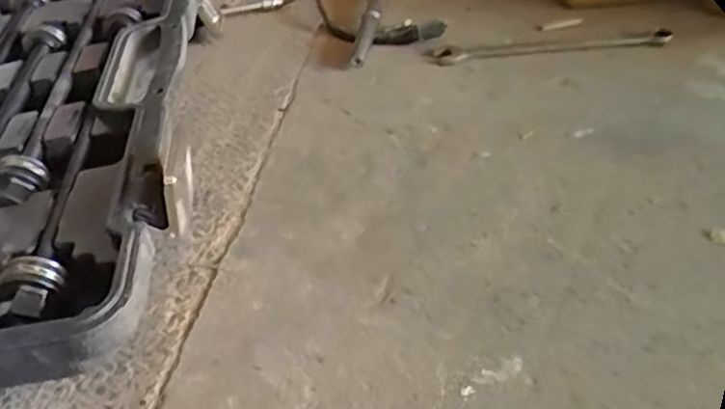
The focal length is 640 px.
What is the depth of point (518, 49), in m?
0.528
